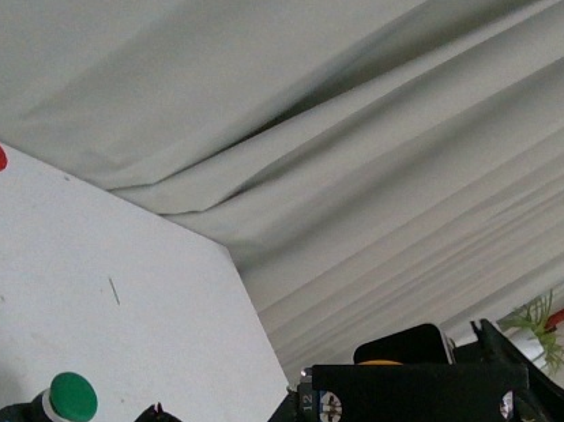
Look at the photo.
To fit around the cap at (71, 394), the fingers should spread 3.6 cm.
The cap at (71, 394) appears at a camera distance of 36.2 cm.
